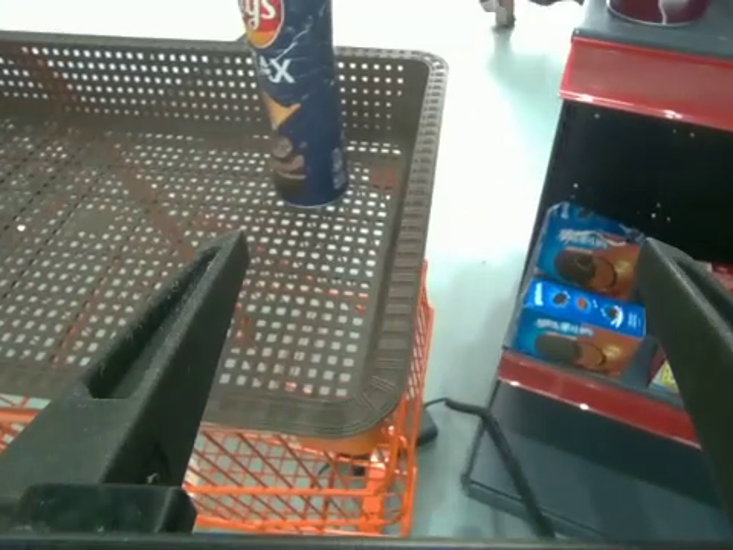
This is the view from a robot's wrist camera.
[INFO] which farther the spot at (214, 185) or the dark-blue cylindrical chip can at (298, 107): The spot at (214, 185).
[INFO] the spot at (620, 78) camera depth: 297 millimeters.
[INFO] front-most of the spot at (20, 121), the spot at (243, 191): The spot at (243, 191).
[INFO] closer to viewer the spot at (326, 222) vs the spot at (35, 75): The spot at (326, 222).
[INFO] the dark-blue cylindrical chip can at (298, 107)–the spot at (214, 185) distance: 151 millimeters.
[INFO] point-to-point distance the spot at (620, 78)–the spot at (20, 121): 570 millimeters.
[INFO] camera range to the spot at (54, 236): 434 millimeters.
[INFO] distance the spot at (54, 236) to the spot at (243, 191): 158 millimeters.
